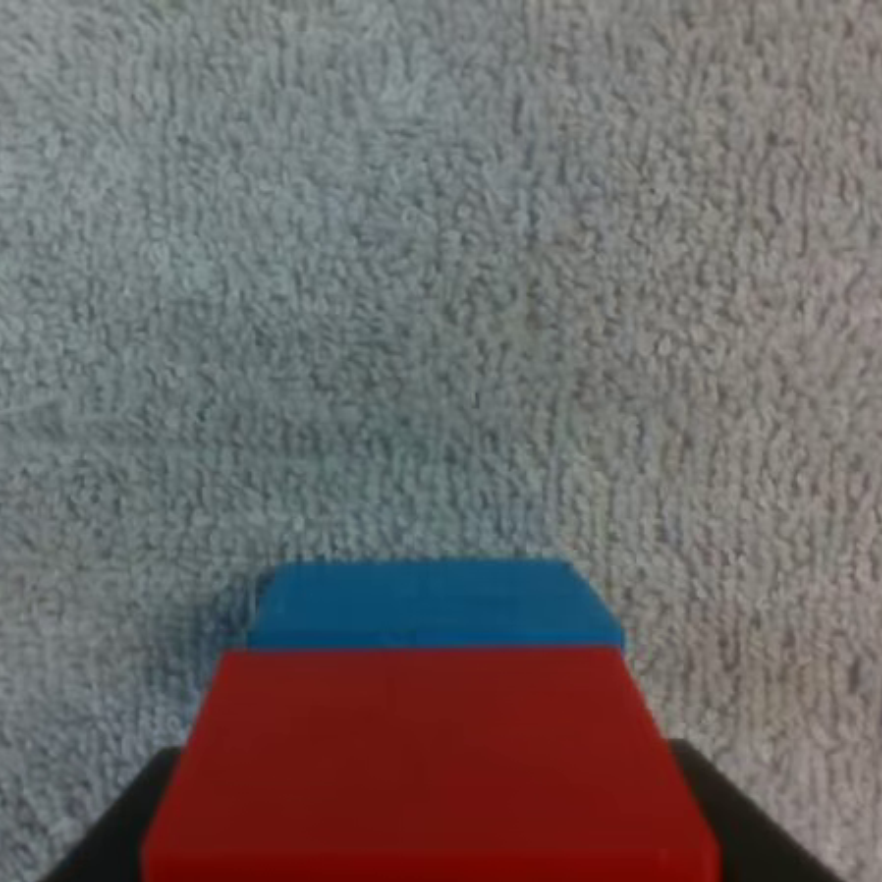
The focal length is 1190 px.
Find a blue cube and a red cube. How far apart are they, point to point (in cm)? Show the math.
Blue cube: pixel (433, 604), depth ≈ 13.3 cm
Red cube: pixel (429, 786), depth ≈ 9.3 cm
Gap in the image plane ≈ 1.1 cm
Depth gap = 13.3 − 9.3 = 4.0 cm
Distance = √(gap in the image plane² + depth gap²) = √(1.1² + 4.0²) = 4.1 cm
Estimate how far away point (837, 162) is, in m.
0.163
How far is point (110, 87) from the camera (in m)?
0.158
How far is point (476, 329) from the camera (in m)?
0.163
